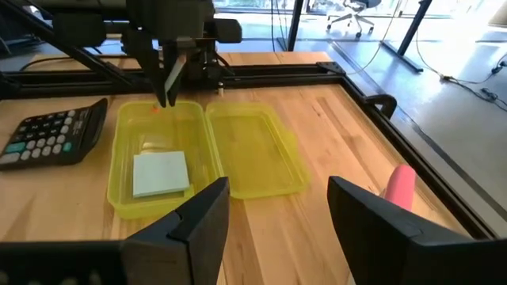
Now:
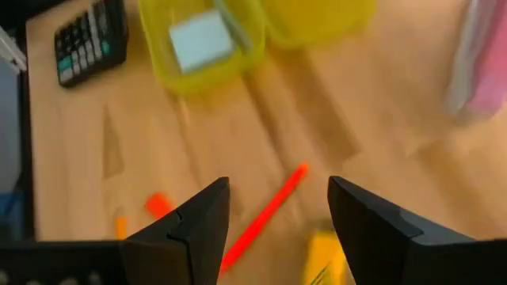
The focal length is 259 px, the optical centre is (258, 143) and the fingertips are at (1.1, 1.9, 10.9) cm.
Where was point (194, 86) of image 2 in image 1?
[137, 212]
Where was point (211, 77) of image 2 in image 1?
[156, 208]
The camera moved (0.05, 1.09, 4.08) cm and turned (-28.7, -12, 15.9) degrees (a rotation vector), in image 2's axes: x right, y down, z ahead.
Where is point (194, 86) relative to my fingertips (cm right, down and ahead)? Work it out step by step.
In image 1: (137, 212)
Lens distortion: small, but the point shifts too little to triangulate reliably
Depth by eye ≈ 32.4 cm
Right of the camera = (x - centre x) * depth / focal length = (194 - 258) * 32.4 / 259 = -8.0 cm
Down from the camera = (y - centre y) * depth / focal length = (86 - 143) * 32.4 / 259 = -7.1 cm
From the fingertips = (right, down, depth) - fingertips = (-8.0, -7.1, 32.4) - (1.1, 1.9, 10.9) = (-9.1, -9.0, 21.5) cm
Between the fingers? no
